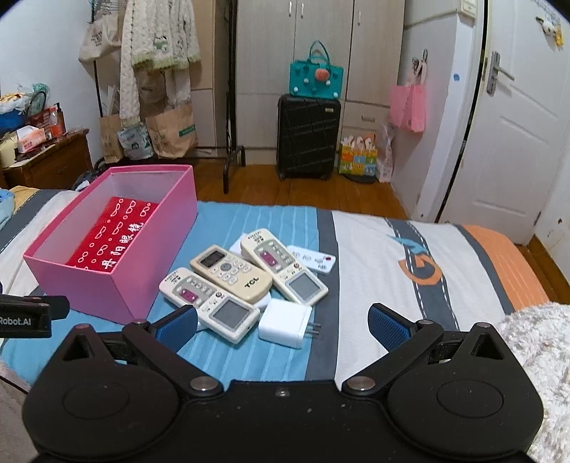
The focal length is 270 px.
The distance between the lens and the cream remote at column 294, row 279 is 36 cm.
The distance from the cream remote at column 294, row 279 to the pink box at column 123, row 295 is 22 cm.
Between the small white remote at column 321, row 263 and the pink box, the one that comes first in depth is the pink box.
